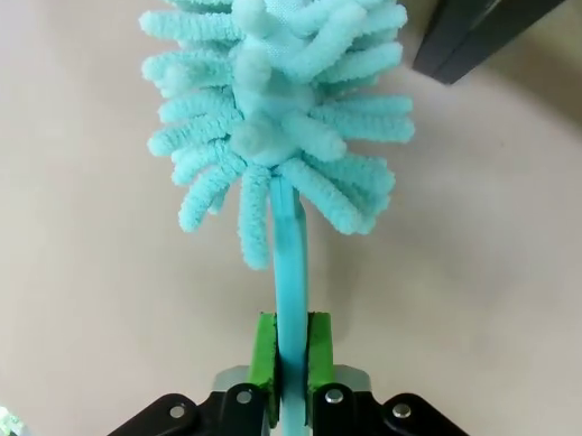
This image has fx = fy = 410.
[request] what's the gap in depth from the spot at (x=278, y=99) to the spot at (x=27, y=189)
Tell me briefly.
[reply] 16.1 centimeters, approximately.
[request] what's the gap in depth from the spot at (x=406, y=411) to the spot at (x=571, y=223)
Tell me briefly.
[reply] 10.4 centimeters, approximately.
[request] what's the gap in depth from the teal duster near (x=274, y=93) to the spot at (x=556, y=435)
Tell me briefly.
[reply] 12.7 centimeters, approximately.
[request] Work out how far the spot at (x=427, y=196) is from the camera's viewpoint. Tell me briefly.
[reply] It's about 21.0 centimeters away.
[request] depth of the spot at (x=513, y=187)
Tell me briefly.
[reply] It's about 20.1 centimeters away.
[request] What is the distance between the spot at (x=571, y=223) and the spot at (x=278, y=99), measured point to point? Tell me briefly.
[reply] Approximately 19.9 centimeters.
